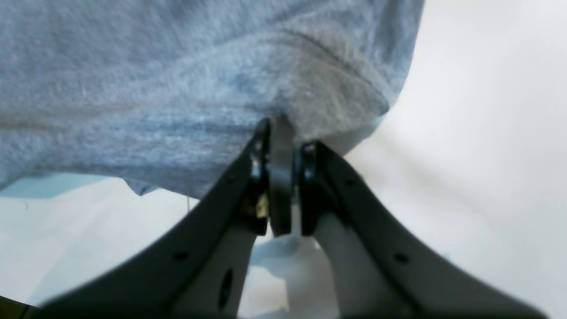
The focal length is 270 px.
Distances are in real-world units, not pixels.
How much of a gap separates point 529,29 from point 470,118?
0.065 m

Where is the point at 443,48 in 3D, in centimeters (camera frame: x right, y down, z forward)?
(10.7, -7.4, 17.5)

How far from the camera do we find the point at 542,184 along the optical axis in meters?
0.181

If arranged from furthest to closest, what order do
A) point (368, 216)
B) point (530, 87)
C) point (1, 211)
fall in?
point (1, 211), point (530, 87), point (368, 216)

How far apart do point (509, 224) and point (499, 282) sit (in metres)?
0.047

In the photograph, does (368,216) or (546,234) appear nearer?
(368,216)

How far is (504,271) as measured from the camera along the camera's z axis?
195mm

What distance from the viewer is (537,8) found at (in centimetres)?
16.5

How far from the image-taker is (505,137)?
179mm

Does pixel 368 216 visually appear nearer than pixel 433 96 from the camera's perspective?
Yes

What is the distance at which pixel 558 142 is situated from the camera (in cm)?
17.5

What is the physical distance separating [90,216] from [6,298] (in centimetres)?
13.4

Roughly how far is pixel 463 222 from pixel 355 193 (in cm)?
16.4

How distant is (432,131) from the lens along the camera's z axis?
18.4cm

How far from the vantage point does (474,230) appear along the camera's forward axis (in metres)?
0.192

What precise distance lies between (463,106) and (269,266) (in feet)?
0.610

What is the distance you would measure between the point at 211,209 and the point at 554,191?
0.775 feet

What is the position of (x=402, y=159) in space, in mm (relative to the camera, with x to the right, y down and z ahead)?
(85, 0, 190)

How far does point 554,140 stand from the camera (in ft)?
0.576

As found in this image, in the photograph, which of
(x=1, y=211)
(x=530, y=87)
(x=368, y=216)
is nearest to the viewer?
(x=368, y=216)

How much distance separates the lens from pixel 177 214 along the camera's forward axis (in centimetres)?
21.5

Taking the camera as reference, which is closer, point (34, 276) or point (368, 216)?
point (368, 216)

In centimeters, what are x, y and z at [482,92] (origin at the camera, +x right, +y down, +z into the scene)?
(13.5, -4.5, 17.7)
